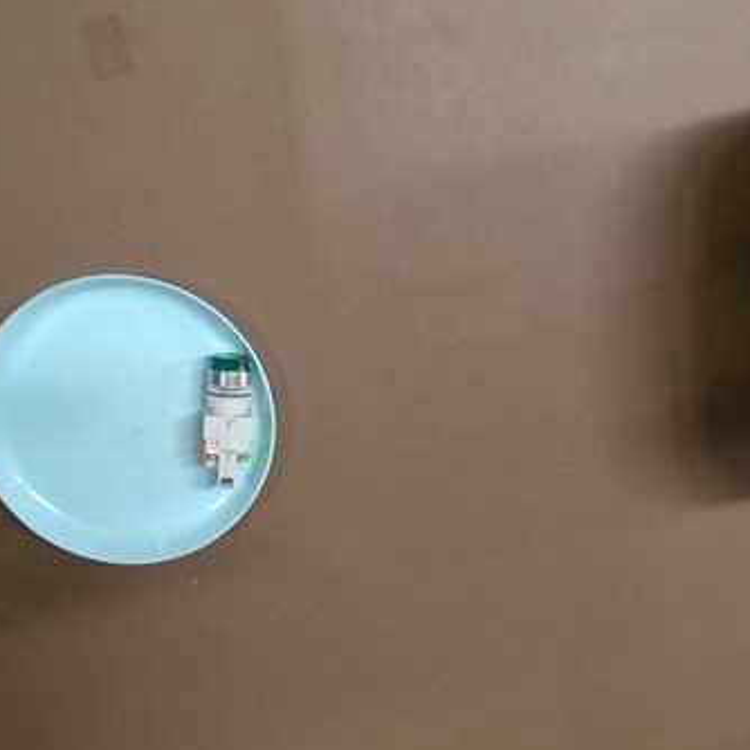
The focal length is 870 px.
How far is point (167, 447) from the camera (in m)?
0.56
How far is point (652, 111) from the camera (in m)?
0.52
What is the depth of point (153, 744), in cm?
63.2
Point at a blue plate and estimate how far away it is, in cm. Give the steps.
Pixel: (88, 382)
Edges: (123, 277), (123, 562)
Apparent span = 562 - 277 = 285 px
Physical span ≈ 18.1 cm
Depth = focal length · physical span / apparent span = 870 · 18.1 / 285 = 55.3 cm
